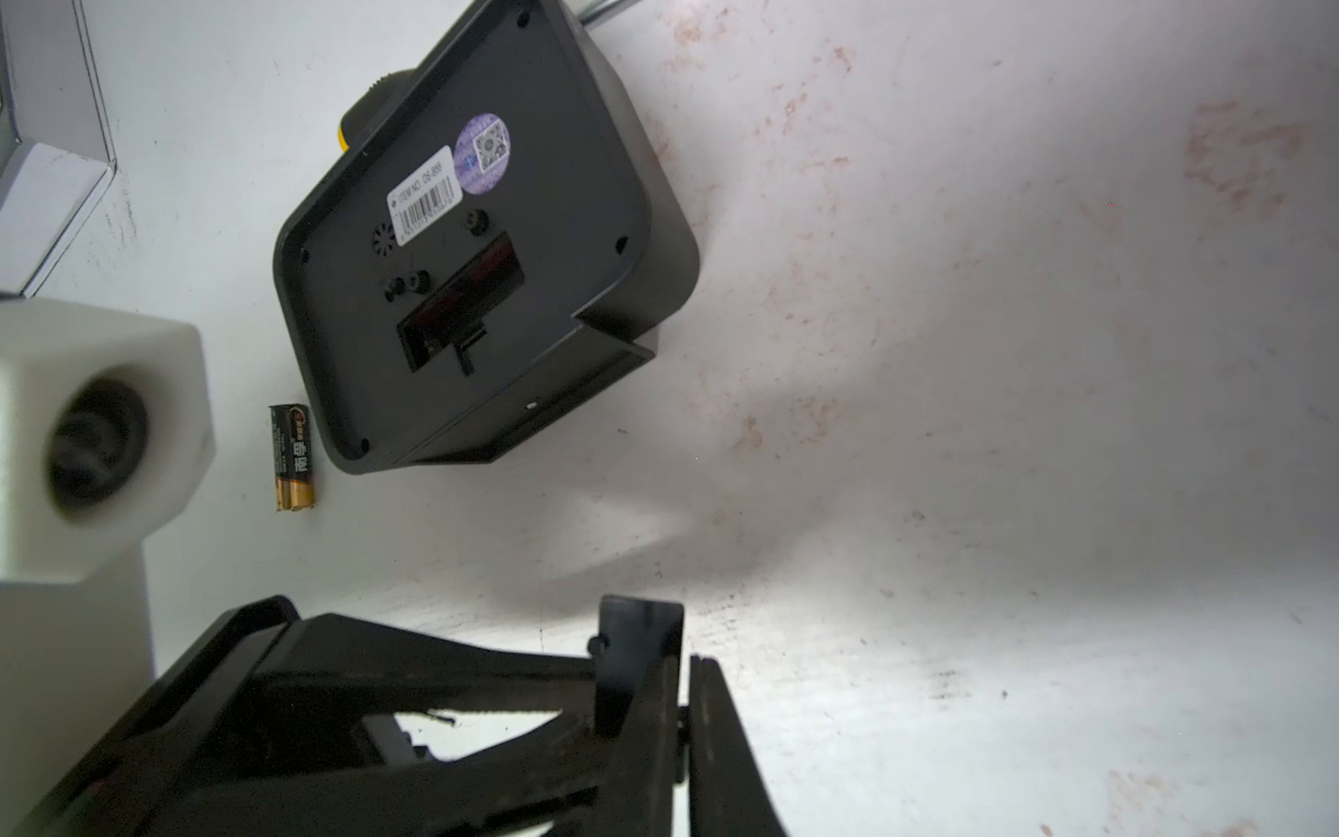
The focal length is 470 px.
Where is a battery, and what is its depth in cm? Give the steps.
Pixel: (290, 420)
Opposite edges: (289, 404), (296, 509)
Span in the image = √((296 − 289)² + (509 − 404)²) = 105 px
Actual span ≈ 4.9 cm
Distance = focal length × actual span ÷ span in the image = 470 × 4.9 ÷ 105 = 21.9 cm
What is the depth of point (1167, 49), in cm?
11.2
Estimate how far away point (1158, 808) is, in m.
0.114
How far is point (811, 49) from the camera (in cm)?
14.4
